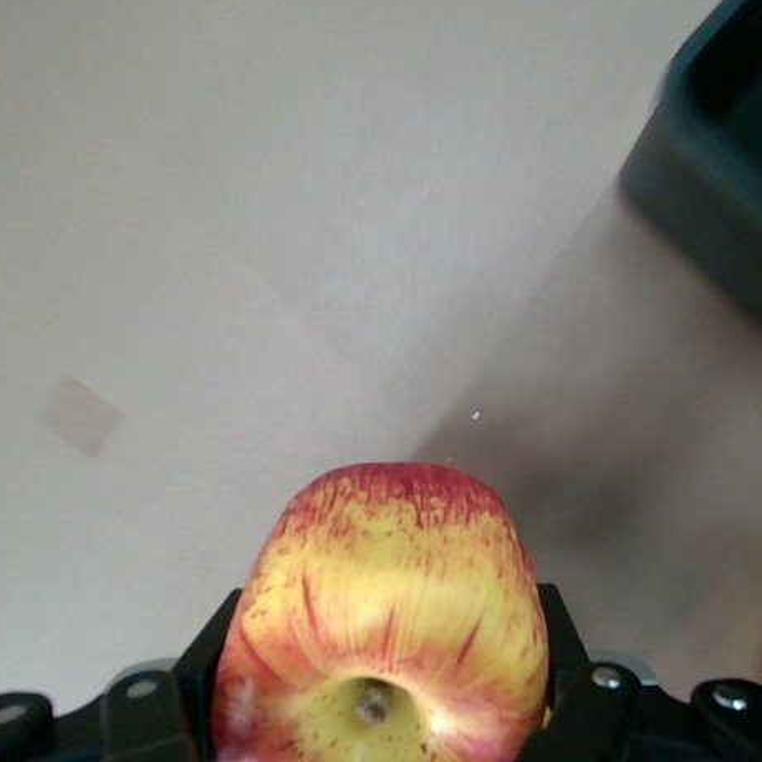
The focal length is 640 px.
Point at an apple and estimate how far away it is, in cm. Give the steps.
Position in the image: (388, 636)
Endpoints: (236, 612), (540, 612)
Size in the image = 540 - 236 = 304 px
Physical size ≈ 5.6 cm
Depth = focal length × physical size / size in the image = 640 × 5.6 / 304 = 11.8 cm
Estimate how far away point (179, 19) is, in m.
0.250
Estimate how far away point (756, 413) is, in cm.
24.9
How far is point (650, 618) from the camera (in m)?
0.257
